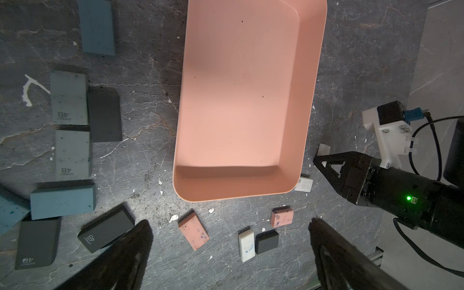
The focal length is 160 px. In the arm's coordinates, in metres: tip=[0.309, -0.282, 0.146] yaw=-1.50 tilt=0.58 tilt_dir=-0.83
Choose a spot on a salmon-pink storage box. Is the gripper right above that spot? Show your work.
Salmon-pink storage box: at (253, 42)
Going straight down, the gripper lands at: (186, 169)
Error right in the image ~ 0.093 m
Error up in the image ~ 0.156 m
Image right, in the arm's axes = (cos(yaw), sin(yaw)) = (cos(-1.50), sin(-1.50)) = (0.071, -0.997)
Image up, in the arm's axes = (-sin(yaw), cos(yaw)) = (0.997, 0.071)
Move = error right * image right + error up * image up = 0.093 * (0.071, -0.997) + 0.156 * (0.997, 0.071) = (0.162, -0.082) m
Target = tip + move = (0.309, -0.282) + (0.162, -0.082) = (0.471, -0.364) m
Distance to move = sqrt(0.162**2 + (-0.082)**2) = 0.182 m
Lined up (within 0.02 m)? 0.182 >= 0.02, so no
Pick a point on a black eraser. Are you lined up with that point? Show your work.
Black eraser: at (110, 226)
Going straight down, the gripper lands at: (186, 169)
Error right in the image ~ -0.082 m
Error up in the image ~ -0.045 m
Image right, in the arm's axes = (cos(yaw), sin(yaw)) = (cos(-1.50), sin(-1.50)) = (0.071, -0.997)
Image up, in the arm's axes = (-sin(yaw), cos(yaw)) = (0.997, 0.071)
Move = error right * image right + error up * image up = -0.082 * (0.071, -0.997) + (-0.045) * (0.997, 0.071) = (-0.051, 0.079) m
Target = tip + move = (0.309, -0.282) + (-0.051, 0.079) = (0.258, -0.203) m
Distance to move = sqrt((-0.051)**2 + 0.079**2) = 0.094 m
Lined up (within 0.02 m)? 0.094 >= 0.02, so no
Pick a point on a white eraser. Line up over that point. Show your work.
White eraser: at (247, 236)
Going straight down, the gripper lands at: (186, 169)
Error right in the image ~ 0.089 m
Error up in the image ~ -0.113 m
Image right, in the arm's axes = (cos(yaw), sin(yaw)) = (cos(-1.50), sin(-1.50)) = (0.071, -0.997)
Image up, in the arm's axes = (-sin(yaw), cos(yaw)) = (0.997, 0.071)
Move = error right * image right + error up * image up = 0.089 * (0.071, -0.997) + (-0.113) * (0.997, 0.071) = (-0.106, -0.097) m
Target = tip + move = (0.309, -0.282) + (-0.106, -0.097) = (0.203, -0.379) m
Distance to move = sqrt((-0.106)**2 + (-0.097)**2) = 0.144 m
Lined up already (within 0.02 m)? 0.144 >= 0.02, so no
